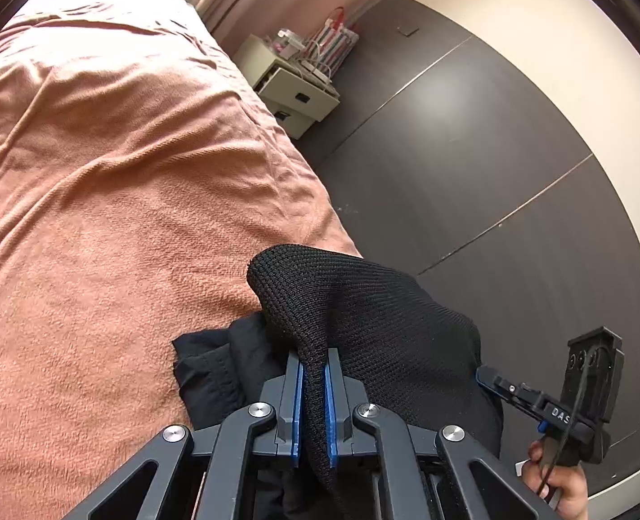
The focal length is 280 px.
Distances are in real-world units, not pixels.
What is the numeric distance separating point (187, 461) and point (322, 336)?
7.9cm

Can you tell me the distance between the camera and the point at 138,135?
186mm

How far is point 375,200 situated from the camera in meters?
1.16

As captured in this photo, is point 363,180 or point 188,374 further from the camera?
point 363,180

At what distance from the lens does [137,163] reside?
0.585ft

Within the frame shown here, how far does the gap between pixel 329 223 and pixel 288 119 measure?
1067 millimetres

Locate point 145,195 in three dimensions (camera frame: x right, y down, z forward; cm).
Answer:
(-13.3, -5.3, 17.9)

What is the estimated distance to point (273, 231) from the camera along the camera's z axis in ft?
0.85

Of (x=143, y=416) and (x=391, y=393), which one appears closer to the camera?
(x=143, y=416)

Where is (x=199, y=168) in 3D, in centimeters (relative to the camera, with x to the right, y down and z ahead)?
(-10.8, -8.4, 22.4)

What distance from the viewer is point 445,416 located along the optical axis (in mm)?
156

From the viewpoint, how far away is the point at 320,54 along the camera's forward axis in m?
1.05

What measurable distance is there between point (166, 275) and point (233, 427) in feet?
0.42

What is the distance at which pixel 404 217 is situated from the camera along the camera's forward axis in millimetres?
1088

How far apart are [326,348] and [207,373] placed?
6.4 cm

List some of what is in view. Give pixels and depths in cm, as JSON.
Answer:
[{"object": "dark wall panel", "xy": [465, 161], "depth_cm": 91.1}, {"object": "rumpled pink-brown cover", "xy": [105, 174], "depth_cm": 15.6}, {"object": "black knit pants", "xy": [376, 313], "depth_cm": 16.8}, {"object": "darker smooth garment", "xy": [214, 368], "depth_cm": 12.7}]

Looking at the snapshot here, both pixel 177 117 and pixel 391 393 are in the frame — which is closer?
pixel 391 393

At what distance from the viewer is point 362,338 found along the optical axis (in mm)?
150
